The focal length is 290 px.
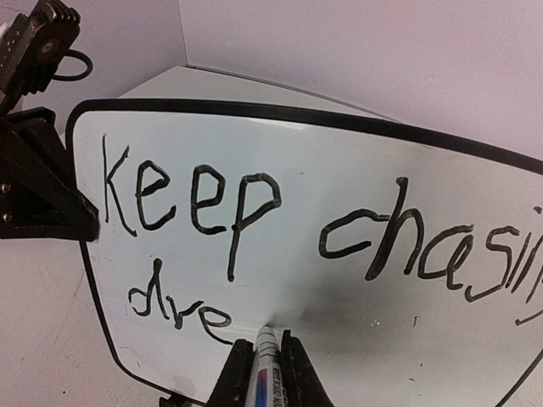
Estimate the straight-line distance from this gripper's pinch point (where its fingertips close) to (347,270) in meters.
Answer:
0.05

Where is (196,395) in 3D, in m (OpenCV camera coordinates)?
(-0.051, 0.141, 0.182)

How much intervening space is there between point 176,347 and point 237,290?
71 millimetres

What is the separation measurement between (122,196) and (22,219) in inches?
3.23

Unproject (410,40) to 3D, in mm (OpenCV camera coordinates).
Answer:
(246, -281, 400)

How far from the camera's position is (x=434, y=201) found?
101 mm

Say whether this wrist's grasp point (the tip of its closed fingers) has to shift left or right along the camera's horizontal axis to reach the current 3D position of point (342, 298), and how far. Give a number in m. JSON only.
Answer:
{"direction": "right", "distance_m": 0.033}

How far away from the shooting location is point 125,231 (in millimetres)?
142

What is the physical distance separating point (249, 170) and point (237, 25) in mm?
612

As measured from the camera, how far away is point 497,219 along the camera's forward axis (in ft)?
0.32

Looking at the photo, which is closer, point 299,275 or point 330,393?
point 299,275

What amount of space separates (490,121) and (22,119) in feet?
2.02

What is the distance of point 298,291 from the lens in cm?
12.9

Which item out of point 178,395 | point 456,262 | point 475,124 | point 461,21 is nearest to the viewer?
point 456,262

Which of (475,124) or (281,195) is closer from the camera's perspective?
(281,195)

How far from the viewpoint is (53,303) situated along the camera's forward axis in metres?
0.26

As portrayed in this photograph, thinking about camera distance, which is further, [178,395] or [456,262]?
[178,395]

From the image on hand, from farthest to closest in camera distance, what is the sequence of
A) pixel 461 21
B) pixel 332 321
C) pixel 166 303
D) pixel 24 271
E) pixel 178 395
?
1. pixel 461 21
2. pixel 24 271
3. pixel 178 395
4. pixel 166 303
5. pixel 332 321

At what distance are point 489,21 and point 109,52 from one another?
74.1 cm

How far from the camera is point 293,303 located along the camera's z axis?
13.2 centimetres

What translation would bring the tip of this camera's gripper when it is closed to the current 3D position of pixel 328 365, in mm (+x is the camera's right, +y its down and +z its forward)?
(33, 36, 47)

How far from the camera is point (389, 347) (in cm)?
12.8

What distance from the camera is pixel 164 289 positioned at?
0.15 metres

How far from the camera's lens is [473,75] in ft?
1.20

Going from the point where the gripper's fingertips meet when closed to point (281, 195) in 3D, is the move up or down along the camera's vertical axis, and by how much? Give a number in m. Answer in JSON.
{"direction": "up", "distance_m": 0.055}

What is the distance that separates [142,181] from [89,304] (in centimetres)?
22.3

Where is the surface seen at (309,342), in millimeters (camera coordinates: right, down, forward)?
(23, 70, 138)
